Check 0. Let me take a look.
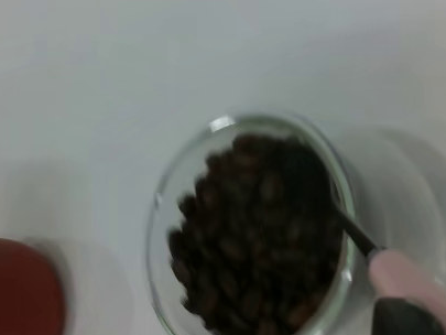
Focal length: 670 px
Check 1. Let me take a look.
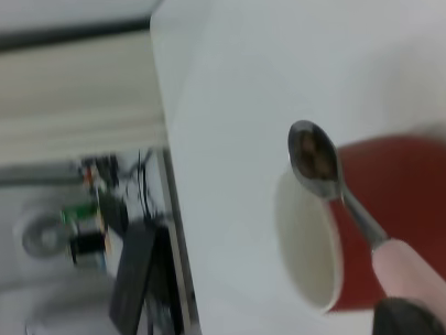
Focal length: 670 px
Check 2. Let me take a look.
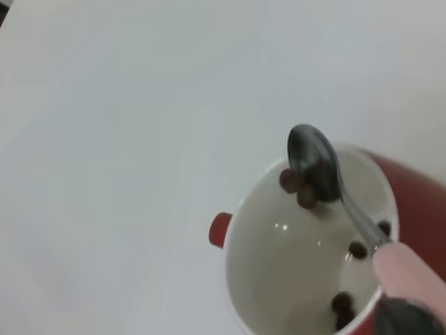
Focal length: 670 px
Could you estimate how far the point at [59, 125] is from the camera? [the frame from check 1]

Roughly 0.915 m from the viewpoint.

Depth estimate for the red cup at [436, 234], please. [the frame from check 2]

0.240 m.

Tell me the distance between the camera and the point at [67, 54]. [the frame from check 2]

The point at [67, 54] sits about 0.622 m away.

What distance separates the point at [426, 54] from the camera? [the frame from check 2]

It's 0.346 m away.

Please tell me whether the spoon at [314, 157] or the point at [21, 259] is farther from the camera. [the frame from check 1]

Looks like the point at [21, 259].

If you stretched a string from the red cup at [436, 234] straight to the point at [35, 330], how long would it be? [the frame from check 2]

Somewhere around 0.357 m.

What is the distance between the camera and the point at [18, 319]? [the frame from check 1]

Around 2.722 m.

